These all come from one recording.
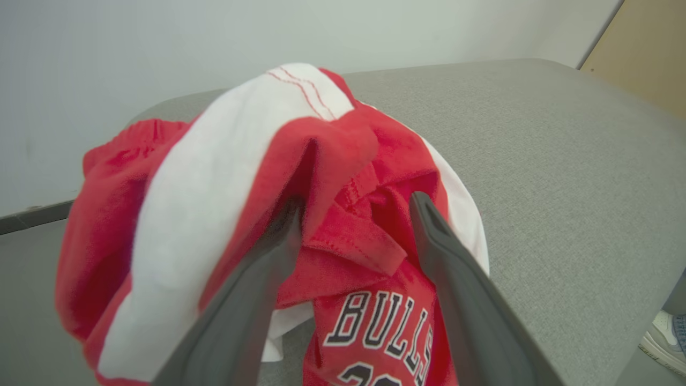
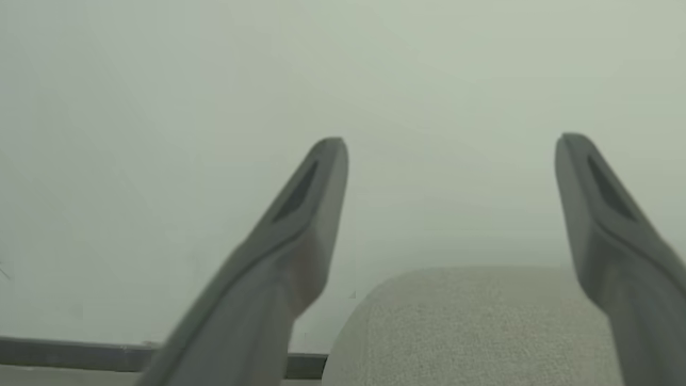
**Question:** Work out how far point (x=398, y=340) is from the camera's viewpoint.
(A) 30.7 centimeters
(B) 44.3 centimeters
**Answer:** (B) 44.3 centimeters

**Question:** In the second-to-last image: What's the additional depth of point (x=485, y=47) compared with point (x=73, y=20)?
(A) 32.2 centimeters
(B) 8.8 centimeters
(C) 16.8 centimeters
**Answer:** (A) 32.2 centimeters

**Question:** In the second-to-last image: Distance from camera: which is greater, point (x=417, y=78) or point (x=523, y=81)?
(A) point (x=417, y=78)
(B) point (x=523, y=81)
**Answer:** (B) point (x=523, y=81)

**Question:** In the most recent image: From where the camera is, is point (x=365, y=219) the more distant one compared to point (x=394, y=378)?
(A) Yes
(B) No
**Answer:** (A) Yes

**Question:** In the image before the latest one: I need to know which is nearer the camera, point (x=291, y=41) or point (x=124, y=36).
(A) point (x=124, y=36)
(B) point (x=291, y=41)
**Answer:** (A) point (x=124, y=36)

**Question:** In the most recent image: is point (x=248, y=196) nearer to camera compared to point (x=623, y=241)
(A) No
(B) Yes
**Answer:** (A) No

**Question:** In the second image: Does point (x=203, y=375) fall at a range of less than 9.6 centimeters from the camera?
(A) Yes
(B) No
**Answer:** (A) Yes

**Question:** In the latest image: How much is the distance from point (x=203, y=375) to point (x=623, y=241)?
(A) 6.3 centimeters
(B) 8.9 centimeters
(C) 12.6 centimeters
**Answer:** (A) 6.3 centimeters

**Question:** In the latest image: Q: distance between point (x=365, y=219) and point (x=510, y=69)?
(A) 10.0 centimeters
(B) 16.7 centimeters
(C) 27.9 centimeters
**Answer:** (C) 27.9 centimeters

